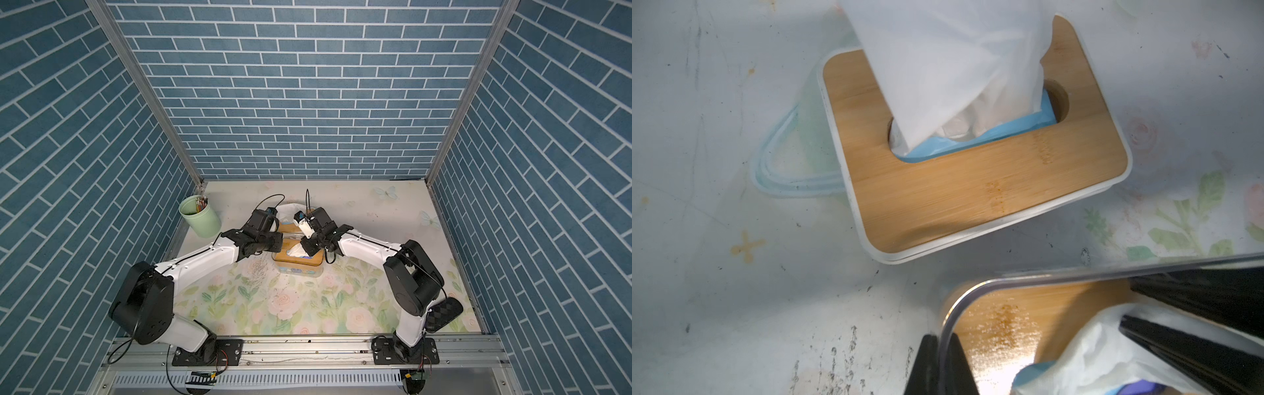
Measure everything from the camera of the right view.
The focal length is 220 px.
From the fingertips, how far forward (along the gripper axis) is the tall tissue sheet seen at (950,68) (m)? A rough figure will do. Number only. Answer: 0.01
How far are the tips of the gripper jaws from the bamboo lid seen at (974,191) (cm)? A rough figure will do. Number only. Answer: 7
